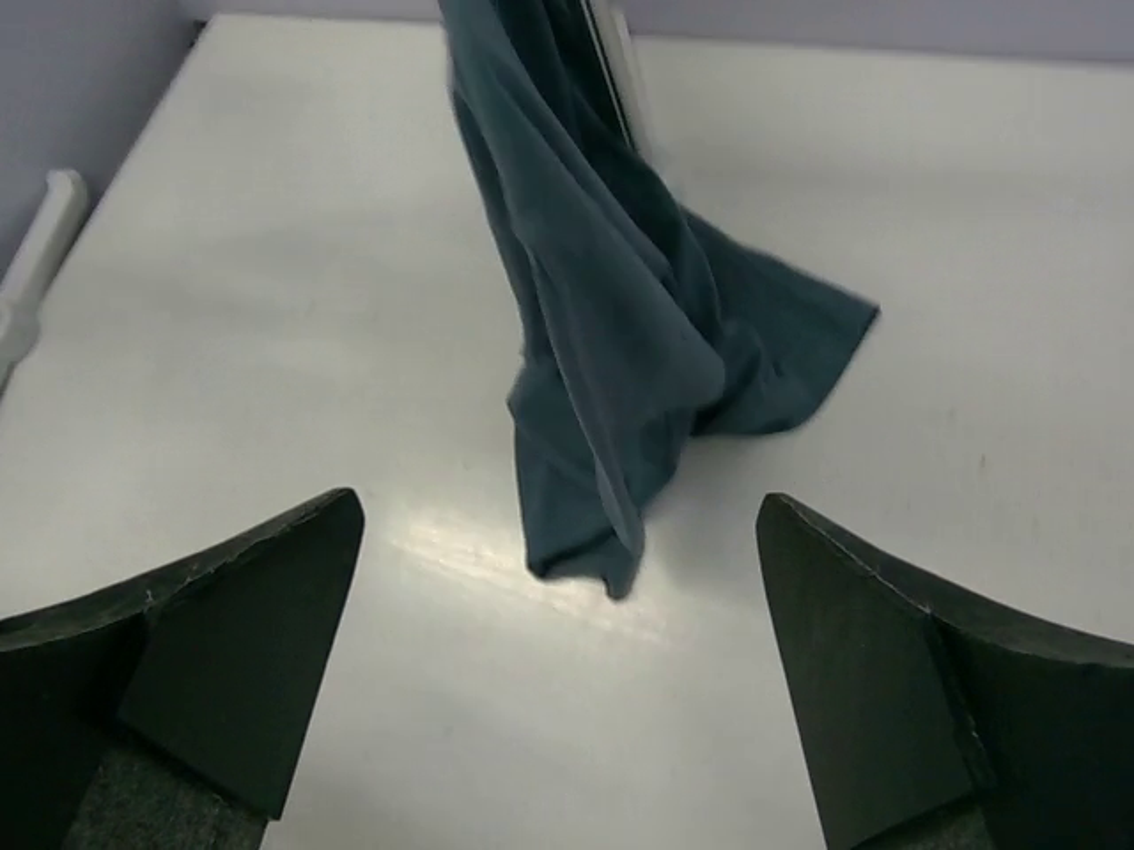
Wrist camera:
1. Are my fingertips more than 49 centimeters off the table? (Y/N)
N
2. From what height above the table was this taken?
About 47 centimeters
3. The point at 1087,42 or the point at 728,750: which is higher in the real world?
The point at 1087,42
